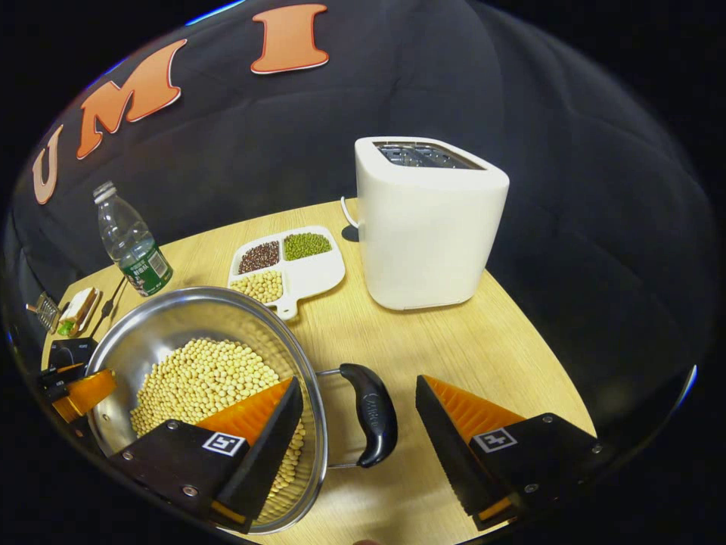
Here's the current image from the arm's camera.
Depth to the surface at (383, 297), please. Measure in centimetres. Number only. 22.9
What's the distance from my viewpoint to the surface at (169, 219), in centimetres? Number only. 43.3
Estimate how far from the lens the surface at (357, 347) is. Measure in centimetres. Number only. 21.5
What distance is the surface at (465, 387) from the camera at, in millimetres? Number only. 174
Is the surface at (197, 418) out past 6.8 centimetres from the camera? Yes.
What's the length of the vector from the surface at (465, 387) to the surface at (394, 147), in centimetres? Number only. 30.7
